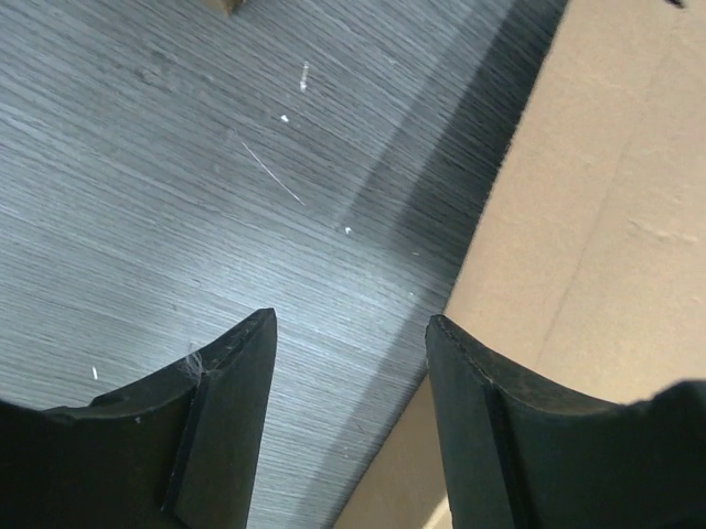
1. What distance separates the spot at (424,171) from the camera, in cm?
Depth: 19.4 centimeters.
2. Do you think the spot at (209,155) or the spot at (491,427) is closer to the camera?
Should be the spot at (491,427).
3. Can you tell me whether the spot at (398,427) or the spot at (498,171) is closer to the camera?
The spot at (498,171) is closer to the camera.
4. Estimate the camera's range to the spot at (417,395). Give it in cm.
The spot at (417,395) sits about 24.6 centimeters away.
5. the depth at the spot at (249,279), in cm?
It's roughly 20.0 centimeters from the lens.
6. How much distance lies between the spot at (424,171) and the spot at (249,279), point to point, in cm?
Estimated: 9.3 centimeters.
